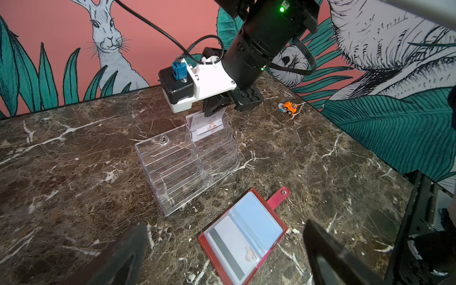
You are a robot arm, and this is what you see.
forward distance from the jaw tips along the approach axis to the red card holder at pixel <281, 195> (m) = 0.204
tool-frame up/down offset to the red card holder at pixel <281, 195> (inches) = down 7.1
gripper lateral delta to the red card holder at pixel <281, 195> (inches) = right 5.1
